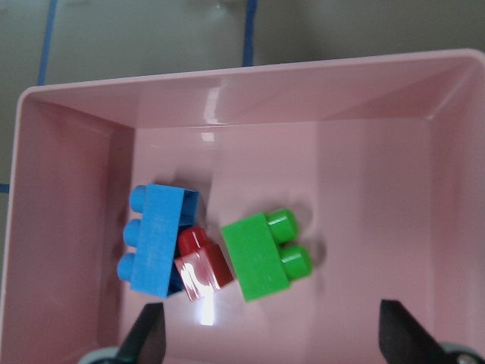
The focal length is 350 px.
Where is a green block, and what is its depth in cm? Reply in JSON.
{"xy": [267, 267], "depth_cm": 27.7}
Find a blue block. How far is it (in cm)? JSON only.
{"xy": [167, 208], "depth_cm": 30.4}
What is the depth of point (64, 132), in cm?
31.3
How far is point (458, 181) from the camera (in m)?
0.228
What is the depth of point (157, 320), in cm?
13.4
